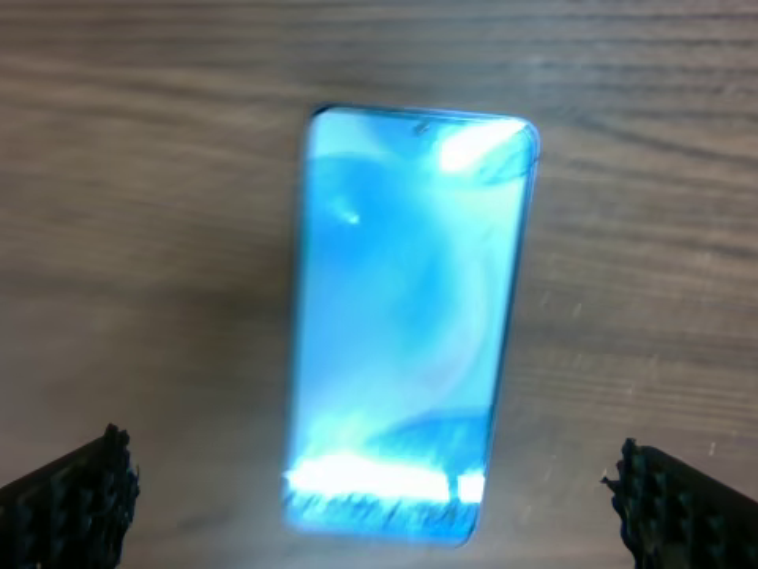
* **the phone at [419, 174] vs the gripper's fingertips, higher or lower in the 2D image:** higher
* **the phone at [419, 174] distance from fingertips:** 100 millimeters
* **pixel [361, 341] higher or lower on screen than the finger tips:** higher
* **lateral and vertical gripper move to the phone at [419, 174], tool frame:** 13 millimeters right and 31 millimeters up
